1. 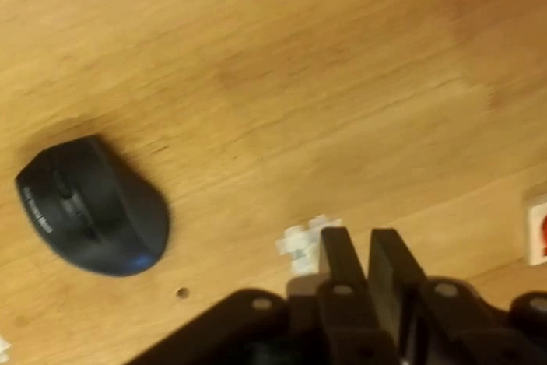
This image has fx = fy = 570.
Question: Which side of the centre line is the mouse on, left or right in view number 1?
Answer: left

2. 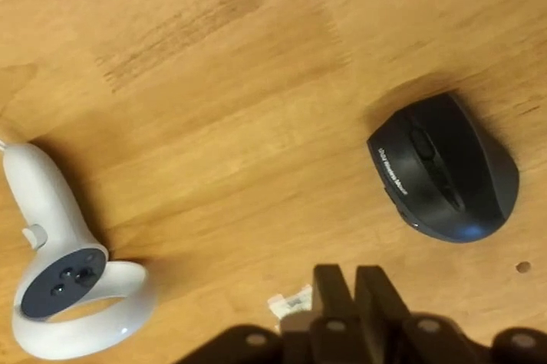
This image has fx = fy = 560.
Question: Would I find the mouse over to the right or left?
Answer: right

